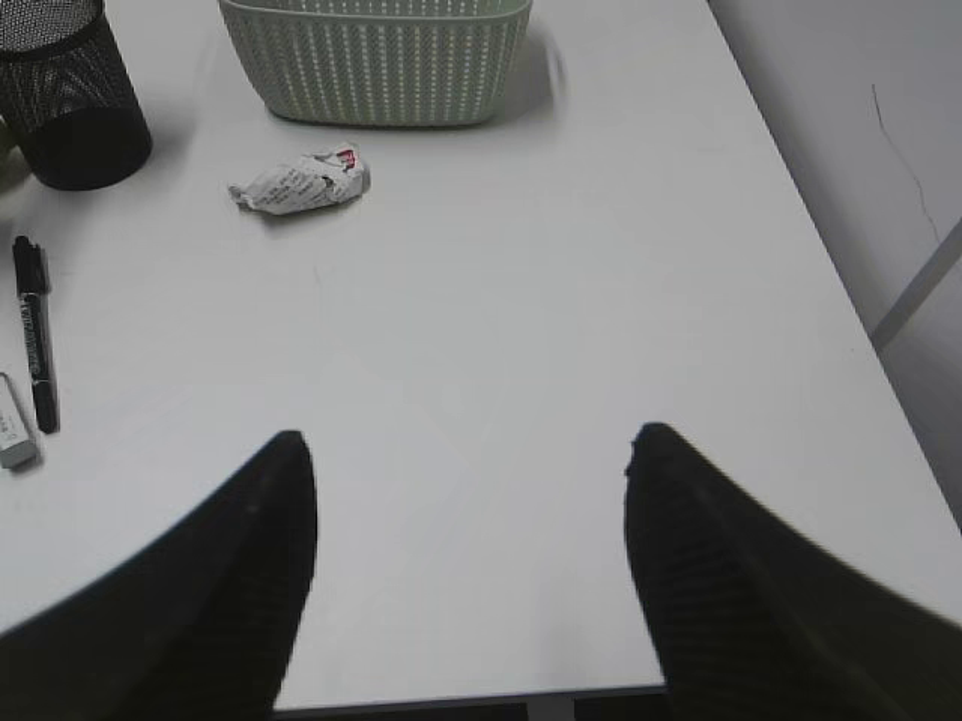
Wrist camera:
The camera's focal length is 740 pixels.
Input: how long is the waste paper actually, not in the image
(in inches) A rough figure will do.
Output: 3 in
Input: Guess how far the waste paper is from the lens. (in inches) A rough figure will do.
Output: 18 in
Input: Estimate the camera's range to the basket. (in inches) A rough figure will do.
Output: 18 in
